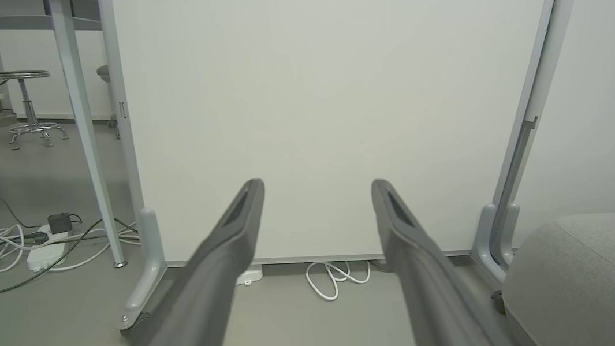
I want to know how far pixel (301,142) is from the camera.
(A) 69.8 cm
(B) 23.2 cm
(C) 120.9 cm
(D) 40.3 cm
Answer: A
What is the depth separation between pixel (517,309) and pixel (362,328), the farther of the two?
(A) 8.3 cm
(B) 31.4 cm
(C) 12.9 cm
(D) 20.2 cm
Answer: C
Length of the straight line joining pixel (326,125) and pixel (362,328)?
(A) 91.3 cm
(B) 50.9 cm
(C) 164.0 cm
Answer: B
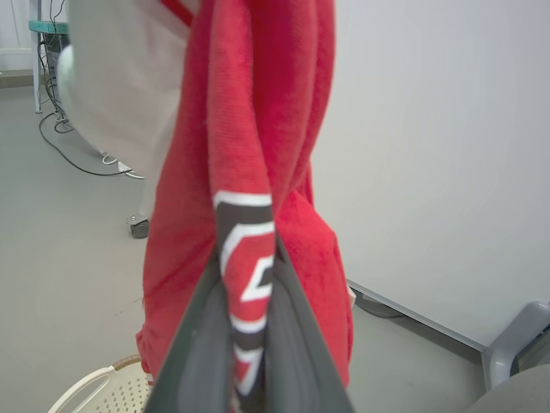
I want to know how far pixel (484,132) is from the camera.
(A) 13.8 cm
(B) 49.7 cm
(C) 7.3 cm
(D) 26.2 cm
Answer: B
What is the depth separation between pixel (6,332) and pixel (48,41), the farther of the two?
(A) 157.1 cm
(B) 79.3 cm
(C) 40.0 cm
(D) 311.4 cm
Answer: B
Length of the straight line joining pixel (484,132) and pixel (111,298)?
(A) 34.6 cm
(B) 84.1 cm
(C) 54.0 cm
Answer: B
